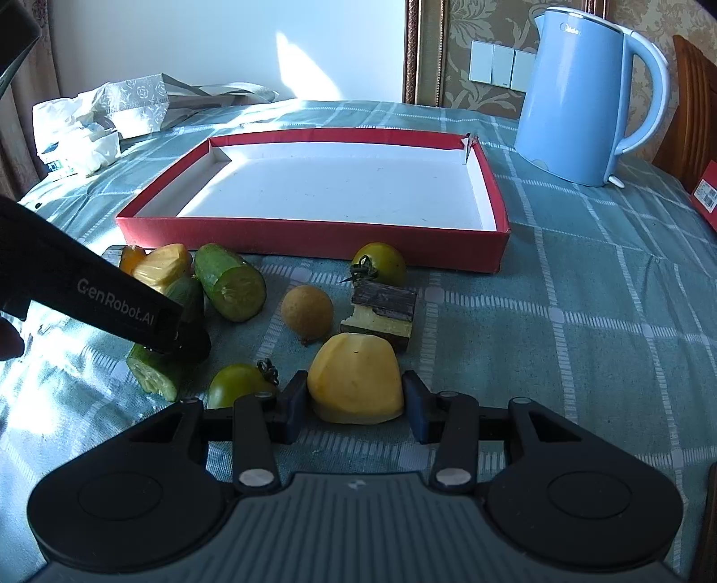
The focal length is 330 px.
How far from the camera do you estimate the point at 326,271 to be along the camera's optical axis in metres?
0.232

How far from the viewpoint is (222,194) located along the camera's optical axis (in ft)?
1.015

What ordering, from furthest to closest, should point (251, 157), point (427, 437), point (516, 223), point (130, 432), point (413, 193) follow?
1. point (251, 157)
2. point (413, 193)
3. point (516, 223)
4. point (427, 437)
5. point (130, 432)

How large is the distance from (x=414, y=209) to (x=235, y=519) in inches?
10.59

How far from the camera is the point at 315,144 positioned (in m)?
0.353

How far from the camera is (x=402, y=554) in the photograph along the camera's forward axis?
3.9 cm

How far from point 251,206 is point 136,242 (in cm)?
11.3

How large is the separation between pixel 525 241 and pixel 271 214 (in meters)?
0.219

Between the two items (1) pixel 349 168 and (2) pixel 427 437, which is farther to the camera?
(1) pixel 349 168

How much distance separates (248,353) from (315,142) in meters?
0.269

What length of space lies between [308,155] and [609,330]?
0.346 metres

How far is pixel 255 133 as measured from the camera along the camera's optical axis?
1.164 ft

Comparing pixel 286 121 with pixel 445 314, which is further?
pixel 286 121

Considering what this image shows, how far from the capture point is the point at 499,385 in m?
0.168

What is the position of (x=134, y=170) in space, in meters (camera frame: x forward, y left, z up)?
(0.395, 0.331, 0.192)

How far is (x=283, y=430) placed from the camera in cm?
9.1

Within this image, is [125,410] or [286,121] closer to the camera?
[125,410]

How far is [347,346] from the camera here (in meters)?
0.139

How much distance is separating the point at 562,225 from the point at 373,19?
2.019 feet

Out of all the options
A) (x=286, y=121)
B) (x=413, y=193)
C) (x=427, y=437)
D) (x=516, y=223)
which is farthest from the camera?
(x=286, y=121)

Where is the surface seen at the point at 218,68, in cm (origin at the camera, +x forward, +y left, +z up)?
(68.0, 36.6, 61.0)

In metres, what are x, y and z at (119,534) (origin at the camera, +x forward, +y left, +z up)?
(0.033, 0.038, -0.038)

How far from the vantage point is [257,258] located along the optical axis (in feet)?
0.792
